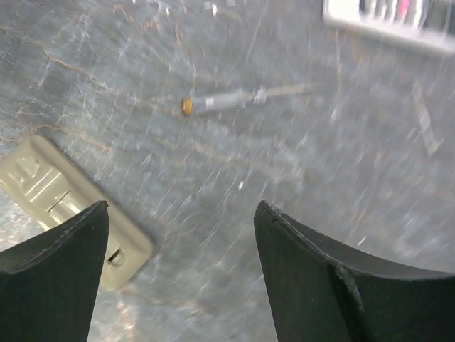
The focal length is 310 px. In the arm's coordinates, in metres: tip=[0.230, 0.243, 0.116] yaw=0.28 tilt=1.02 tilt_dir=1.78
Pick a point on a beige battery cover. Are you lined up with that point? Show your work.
Beige battery cover: at (38, 176)
Where the gripper would land if lowered vertically: (167, 208)
Error right in the picture ~ -0.096 m
Error up in the picture ~ 0.022 m
Picture right, in the arm's axes = (cos(yaw), sin(yaw)) = (cos(0.28), sin(0.28)) = (0.961, 0.276)
Picture up, in the arm's axes = (-sin(yaw), cos(yaw)) = (-0.276, 0.961)
Move = error right * picture right + error up * picture up = -0.096 * (0.961, 0.276) + 0.022 * (-0.276, 0.961) = (-0.098, -0.005) m
Goal = tip + move = (0.230, 0.243) + (-0.098, -0.005) = (0.132, 0.238) m
Length of the move = sqrt((-0.098)**2 + (-0.005)**2) = 0.098 m
Lined up (within 0.02 m)? 0.098 >= 0.02, so no
